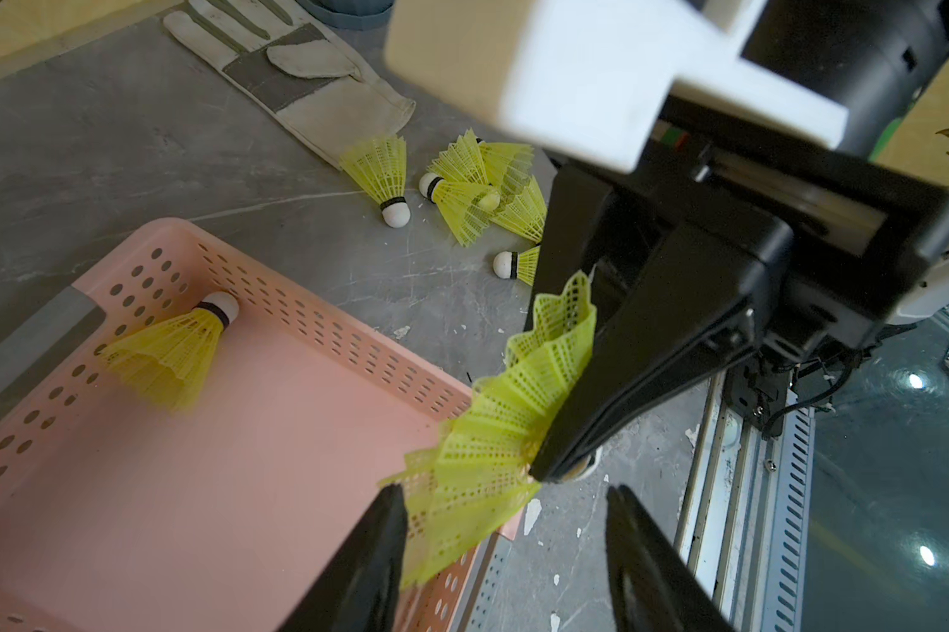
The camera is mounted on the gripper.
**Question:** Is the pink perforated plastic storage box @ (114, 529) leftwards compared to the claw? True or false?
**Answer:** true

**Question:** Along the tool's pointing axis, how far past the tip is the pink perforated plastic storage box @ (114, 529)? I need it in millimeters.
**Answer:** 105 millimetres

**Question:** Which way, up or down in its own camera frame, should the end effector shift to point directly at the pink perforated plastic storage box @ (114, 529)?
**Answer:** down

